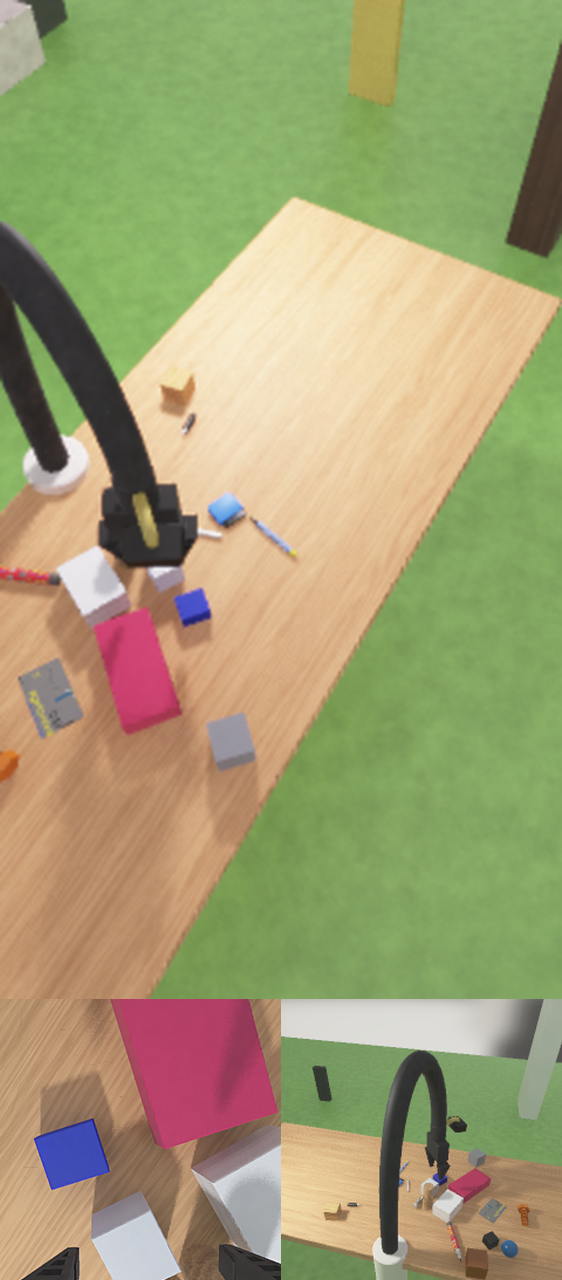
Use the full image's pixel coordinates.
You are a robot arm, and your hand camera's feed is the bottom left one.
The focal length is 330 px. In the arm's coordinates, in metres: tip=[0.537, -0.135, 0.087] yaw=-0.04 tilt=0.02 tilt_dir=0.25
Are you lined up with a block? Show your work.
Block: pixel (132, 1245)
Where the gripper would land: (136, 1224)
Offset right in the picture ≈ -0.003 m
Offset up in the picture ≈ -0.012 m
Picture right, in the arm's axes = (cos(yaw), sin(yaw)) = (cos(-0.04), sin(-0.04)) = (0.999, -0.040)
Picture up, in the arm's axes = (-sin(yaw), cos(yaw)) = (0.040, 0.999)
Move = offset right · picture right + offset up · picture up = -0.003 · (0.999, -0.040) + (-0.012) · (0.040, 0.999) = (-0.003, -0.012) m
New position = tip + move = (0.537, -0.135) + (-0.003, -0.012) = (0.534, -0.147) m
Length of the move = √((-0.003)² + (-0.012)²) = 0.012 m
Lined up (within 0.02 m)? 0.012 < 0.02, so yes
